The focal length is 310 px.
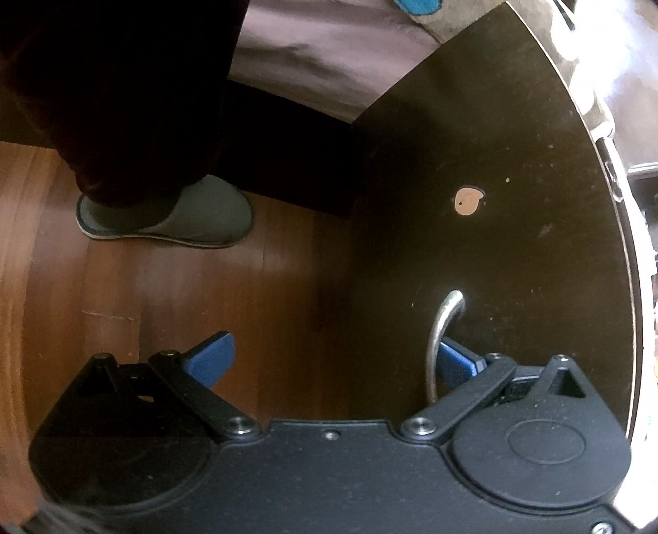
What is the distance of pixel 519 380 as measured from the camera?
84 millimetres

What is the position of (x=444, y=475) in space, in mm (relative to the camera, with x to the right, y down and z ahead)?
(20, 36, 43)

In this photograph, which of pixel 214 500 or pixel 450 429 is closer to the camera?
pixel 214 500

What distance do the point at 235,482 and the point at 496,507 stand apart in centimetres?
4.4

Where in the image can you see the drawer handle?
[442,329]

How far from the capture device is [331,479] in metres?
0.043

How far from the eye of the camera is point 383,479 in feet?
0.142

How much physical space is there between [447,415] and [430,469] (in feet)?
0.067

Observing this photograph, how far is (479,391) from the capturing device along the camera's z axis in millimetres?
74

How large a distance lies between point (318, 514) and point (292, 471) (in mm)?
11

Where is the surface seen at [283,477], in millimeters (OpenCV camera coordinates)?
(-8, 35, 43)

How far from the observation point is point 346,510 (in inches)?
1.44

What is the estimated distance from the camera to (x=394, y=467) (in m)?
0.046

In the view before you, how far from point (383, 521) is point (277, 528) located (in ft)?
0.051

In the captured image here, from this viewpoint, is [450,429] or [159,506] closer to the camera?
[159,506]

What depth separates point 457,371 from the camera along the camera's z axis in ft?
0.370

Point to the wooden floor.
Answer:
(165, 296)

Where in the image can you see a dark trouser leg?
(123, 95)

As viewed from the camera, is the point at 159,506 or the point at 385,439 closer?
the point at 159,506

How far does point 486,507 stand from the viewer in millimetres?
34
